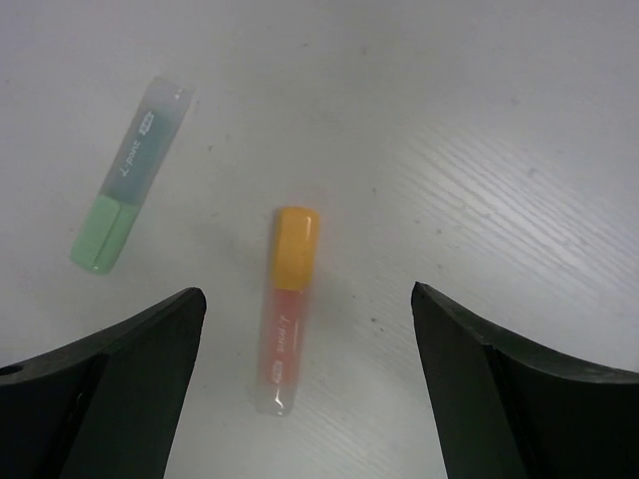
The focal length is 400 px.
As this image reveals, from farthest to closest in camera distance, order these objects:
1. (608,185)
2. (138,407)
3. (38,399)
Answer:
1. (608,185)
2. (138,407)
3. (38,399)

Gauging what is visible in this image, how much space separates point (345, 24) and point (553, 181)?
148 mm

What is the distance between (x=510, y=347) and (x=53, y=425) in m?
0.089

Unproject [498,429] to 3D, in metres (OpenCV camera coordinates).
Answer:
(0.036, 0.038, 0.078)

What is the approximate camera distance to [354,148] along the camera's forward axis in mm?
227

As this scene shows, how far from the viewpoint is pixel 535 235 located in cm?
22.3

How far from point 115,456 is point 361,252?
163 mm

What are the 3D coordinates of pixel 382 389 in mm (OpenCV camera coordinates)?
(36, 87, 229)

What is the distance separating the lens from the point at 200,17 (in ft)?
0.753

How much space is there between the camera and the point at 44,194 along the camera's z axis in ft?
0.776

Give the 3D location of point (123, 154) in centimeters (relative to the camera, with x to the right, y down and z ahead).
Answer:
(-11.3, -4.9, 22.8)

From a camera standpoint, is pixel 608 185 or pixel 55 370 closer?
pixel 55 370

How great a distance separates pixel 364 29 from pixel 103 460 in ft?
0.755

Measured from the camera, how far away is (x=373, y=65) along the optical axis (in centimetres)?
22.5

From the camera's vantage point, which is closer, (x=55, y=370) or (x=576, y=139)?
(x=55, y=370)

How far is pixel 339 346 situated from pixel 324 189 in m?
0.092

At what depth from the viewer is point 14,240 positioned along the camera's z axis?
23.8 centimetres

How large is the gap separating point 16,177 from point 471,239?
0.271m

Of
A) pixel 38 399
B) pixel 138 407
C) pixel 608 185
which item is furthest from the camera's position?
pixel 608 185

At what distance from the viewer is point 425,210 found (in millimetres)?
226

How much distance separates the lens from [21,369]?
0.076 m

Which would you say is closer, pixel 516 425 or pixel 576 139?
pixel 516 425

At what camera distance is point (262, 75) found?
229 mm
